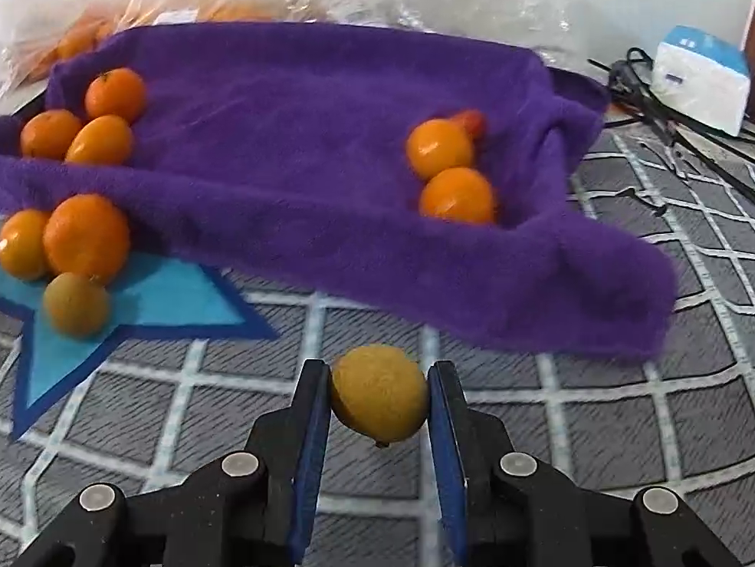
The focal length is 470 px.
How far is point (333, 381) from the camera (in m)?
0.111
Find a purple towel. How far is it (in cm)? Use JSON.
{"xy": [269, 163], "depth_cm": 23.7}
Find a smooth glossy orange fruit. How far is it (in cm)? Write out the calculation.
Location: (456, 194)
Endpoints: (424, 189), (495, 199)
Size in pixels = sqrt((495 - 424)**2 + (199 - 189)**2) = 72 px
Physical size ~ 2.9 cm
Depth = focal length * physical size / size in pixels = 470 * 2.9 / 72 = 18.9 cm
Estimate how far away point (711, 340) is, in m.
0.156
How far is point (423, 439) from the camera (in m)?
0.140
